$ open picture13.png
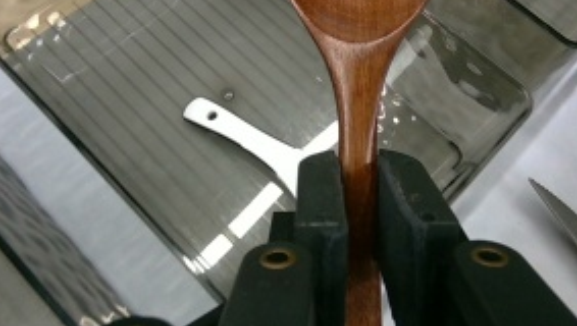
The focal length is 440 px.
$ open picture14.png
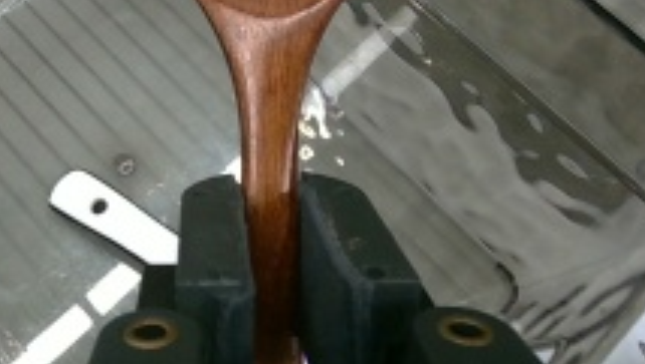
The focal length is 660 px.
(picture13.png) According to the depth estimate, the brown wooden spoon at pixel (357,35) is 9.1 cm from the camera.
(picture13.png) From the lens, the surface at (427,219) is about 7.4 cm away.
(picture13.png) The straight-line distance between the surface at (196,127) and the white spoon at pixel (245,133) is 3.4 cm.
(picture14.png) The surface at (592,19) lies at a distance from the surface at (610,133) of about 4.3 cm.
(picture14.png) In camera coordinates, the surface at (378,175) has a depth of 24.5 cm.
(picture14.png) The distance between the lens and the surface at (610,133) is 22.0 cm.
